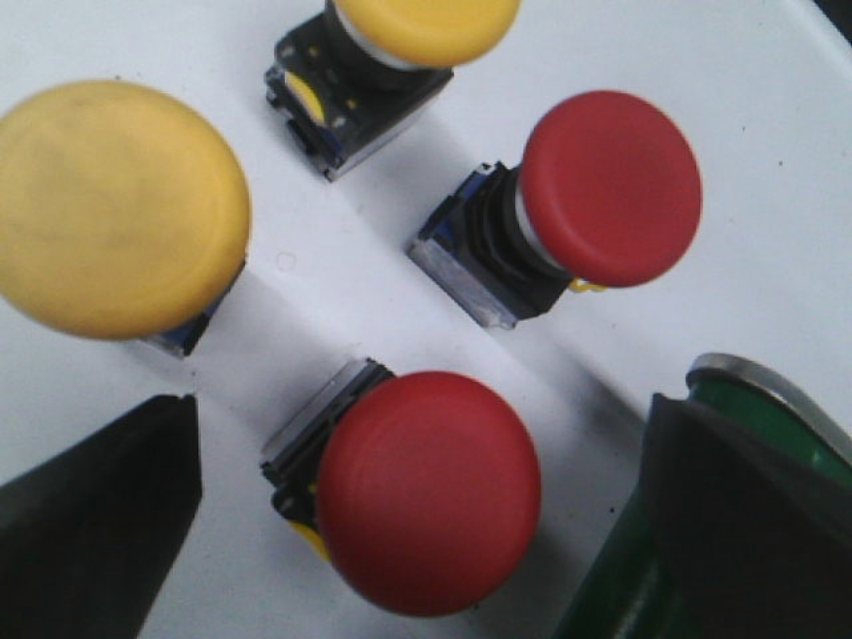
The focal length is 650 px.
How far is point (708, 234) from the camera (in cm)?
22.8
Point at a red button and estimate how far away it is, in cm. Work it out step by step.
Position in the image: (430, 491)
Edges: (317, 494), (539, 494)
Apparent size = 539 - 317 = 222 px
Actual size: about 3.8 cm
Distance = focal length * actual size / apparent size = 650 * 3.8 / 222 = 11.1 cm
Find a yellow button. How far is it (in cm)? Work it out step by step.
Position in the image: (125, 209)
Edges: (125, 83), (125, 337)
Apparent size = 337 - 83 = 254 px
Actual size: about 3.8 cm
Distance = focal length * actual size / apparent size = 650 * 3.8 / 254 = 9.7 cm
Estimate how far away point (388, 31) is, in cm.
11.4
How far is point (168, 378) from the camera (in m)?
0.164
